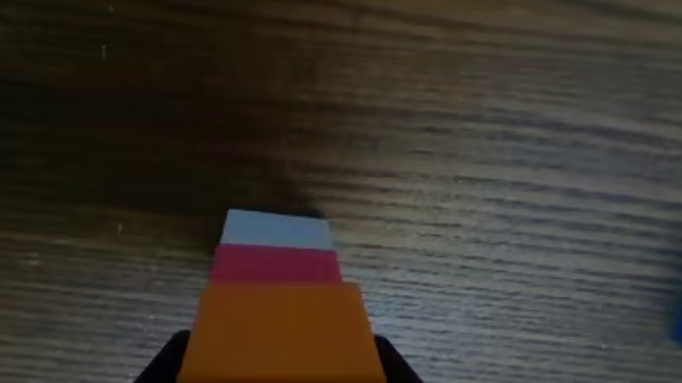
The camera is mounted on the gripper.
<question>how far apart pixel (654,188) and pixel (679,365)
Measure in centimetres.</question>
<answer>5.4 centimetres</answer>
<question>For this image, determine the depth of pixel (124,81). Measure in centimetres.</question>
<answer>13.6 centimetres</answer>
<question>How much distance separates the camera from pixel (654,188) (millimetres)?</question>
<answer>160 millimetres</answer>
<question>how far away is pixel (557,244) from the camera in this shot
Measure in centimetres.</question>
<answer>16.1 centimetres</answer>
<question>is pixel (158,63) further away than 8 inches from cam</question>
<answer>no</answer>
